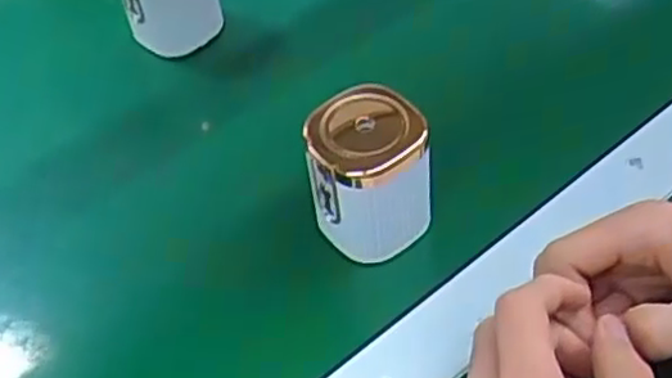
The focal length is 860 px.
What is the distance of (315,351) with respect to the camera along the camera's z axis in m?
0.57

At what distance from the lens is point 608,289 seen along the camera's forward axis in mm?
396

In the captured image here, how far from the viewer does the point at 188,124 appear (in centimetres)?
59.2

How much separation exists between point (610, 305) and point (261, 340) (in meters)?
0.24

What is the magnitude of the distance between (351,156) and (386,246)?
2.57 inches

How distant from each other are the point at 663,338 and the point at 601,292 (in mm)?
58

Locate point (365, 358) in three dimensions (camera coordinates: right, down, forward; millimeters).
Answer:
(14, 80, 407)

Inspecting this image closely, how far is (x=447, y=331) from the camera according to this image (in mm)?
412

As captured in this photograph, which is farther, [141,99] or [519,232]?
[141,99]

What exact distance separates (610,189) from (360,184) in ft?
0.50

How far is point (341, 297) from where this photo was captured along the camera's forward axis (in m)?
0.56

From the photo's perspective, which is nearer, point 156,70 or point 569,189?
point 569,189

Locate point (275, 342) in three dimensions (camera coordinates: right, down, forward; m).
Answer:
(-0.039, 0.100, 0.563)

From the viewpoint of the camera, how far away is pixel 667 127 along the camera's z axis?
48.1 cm

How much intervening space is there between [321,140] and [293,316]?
0.614 feet

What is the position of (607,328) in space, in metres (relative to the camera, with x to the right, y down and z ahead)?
(0.108, 0.056, 0.339)

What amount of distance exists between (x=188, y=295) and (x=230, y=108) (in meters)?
0.13

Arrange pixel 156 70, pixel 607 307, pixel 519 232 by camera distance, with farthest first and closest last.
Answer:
1. pixel 156 70
2. pixel 519 232
3. pixel 607 307

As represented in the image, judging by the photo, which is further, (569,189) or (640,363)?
(569,189)

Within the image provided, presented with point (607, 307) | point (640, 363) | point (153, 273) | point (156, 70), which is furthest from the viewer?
point (156, 70)

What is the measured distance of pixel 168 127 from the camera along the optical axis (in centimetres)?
58.9

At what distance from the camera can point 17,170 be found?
530 mm

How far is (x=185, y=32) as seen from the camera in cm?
55.8
